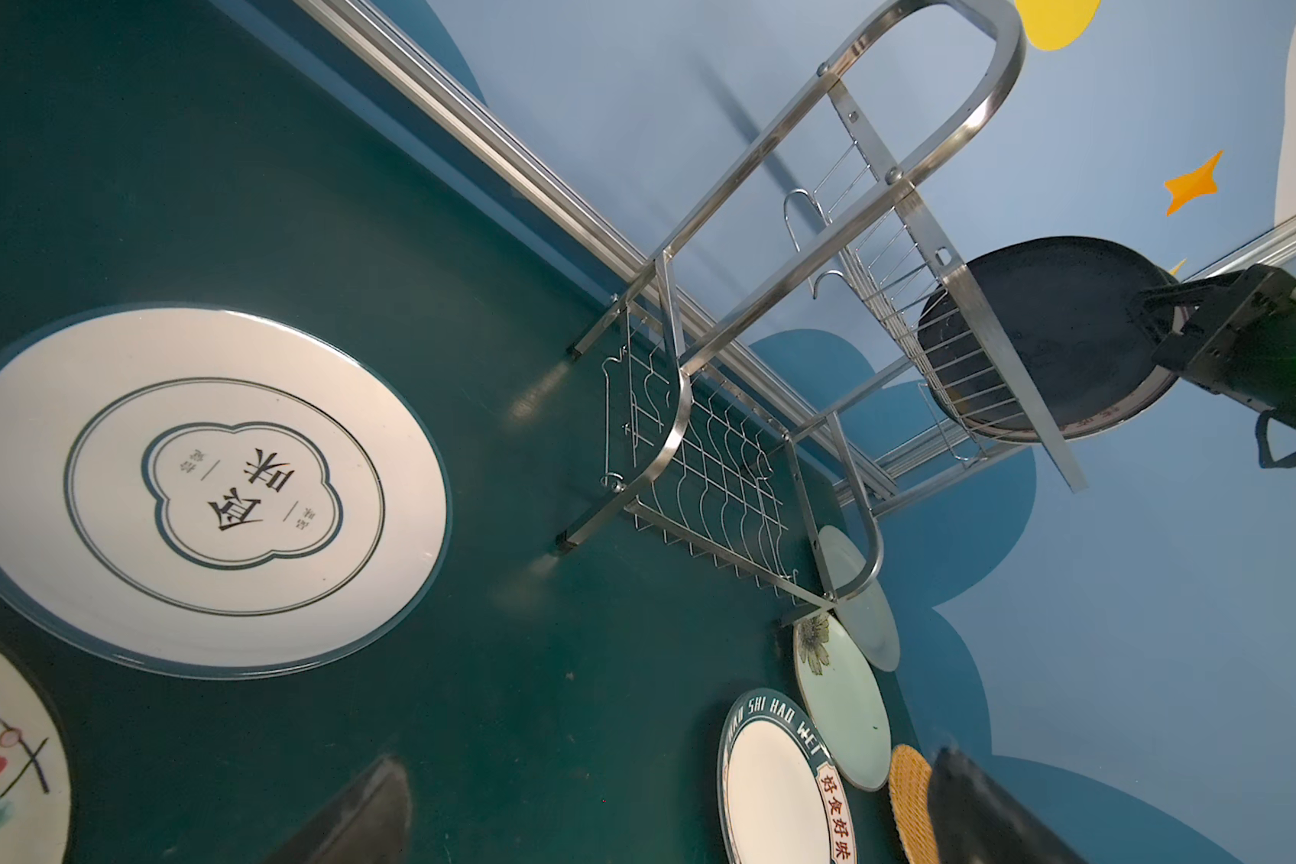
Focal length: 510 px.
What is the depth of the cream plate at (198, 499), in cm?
25.4
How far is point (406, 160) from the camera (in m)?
0.479
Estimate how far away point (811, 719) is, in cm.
53.5
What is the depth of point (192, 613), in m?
0.230
